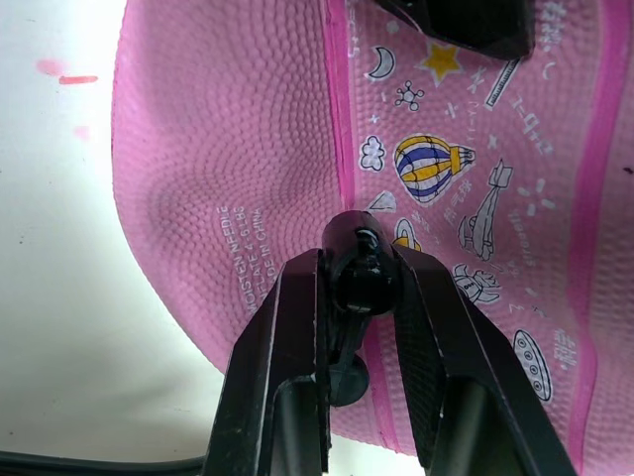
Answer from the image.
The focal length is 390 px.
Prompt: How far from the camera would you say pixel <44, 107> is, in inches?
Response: 5.9 inches

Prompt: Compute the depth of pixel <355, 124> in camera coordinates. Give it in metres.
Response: 0.101 metres

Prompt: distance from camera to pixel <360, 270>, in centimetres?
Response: 8.3 centimetres

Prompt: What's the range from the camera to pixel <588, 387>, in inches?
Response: 3.4 inches

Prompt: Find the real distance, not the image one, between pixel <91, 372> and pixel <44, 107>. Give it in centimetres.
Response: 10.5 centimetres

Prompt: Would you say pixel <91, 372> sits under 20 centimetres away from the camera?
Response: yes

